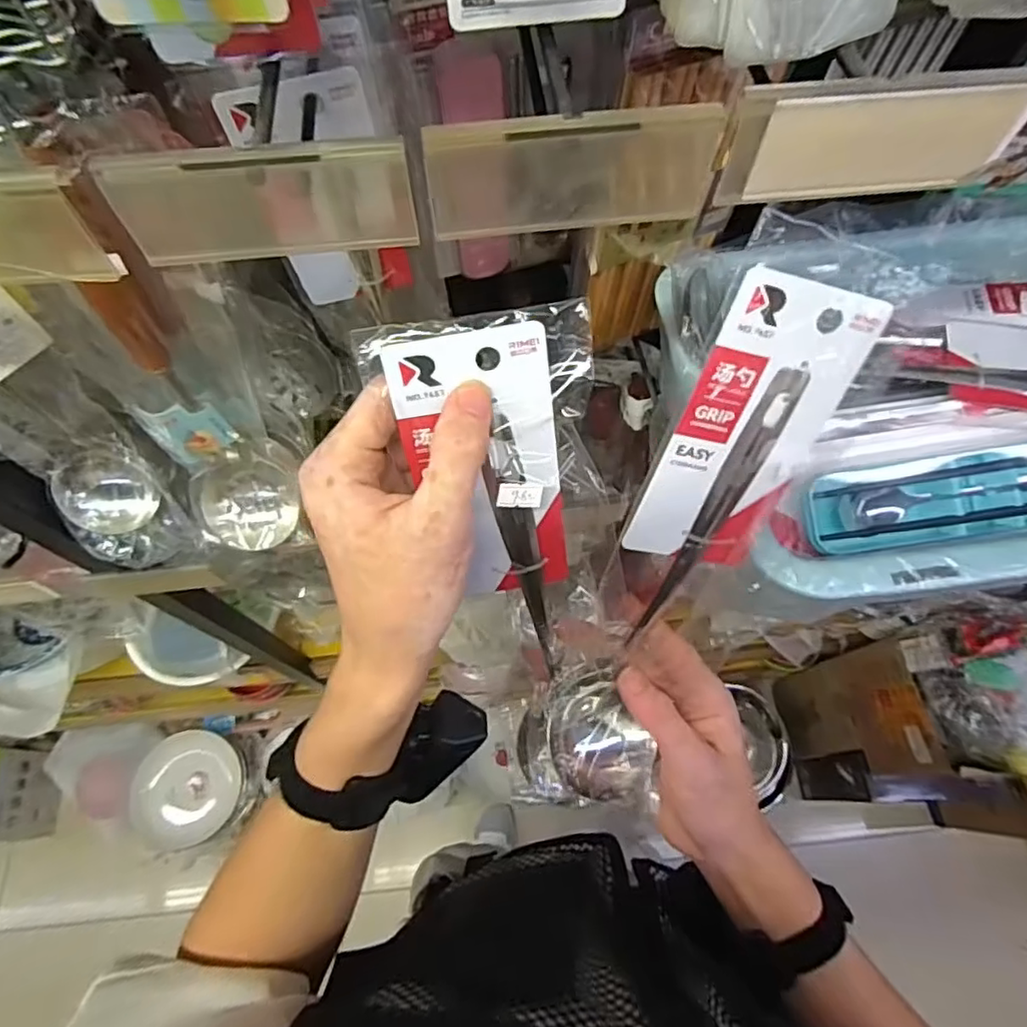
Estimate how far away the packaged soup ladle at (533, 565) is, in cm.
33.0
